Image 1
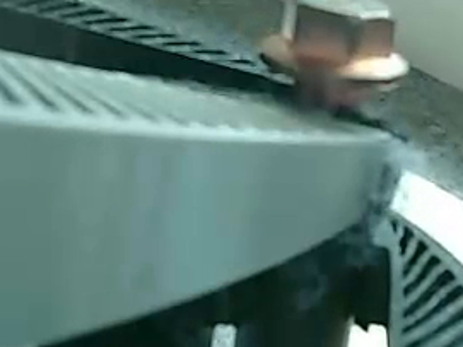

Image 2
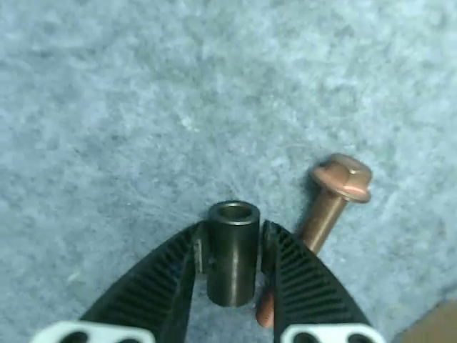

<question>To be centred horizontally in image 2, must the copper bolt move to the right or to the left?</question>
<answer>left</answer>
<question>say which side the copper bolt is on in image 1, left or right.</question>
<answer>right</answer>
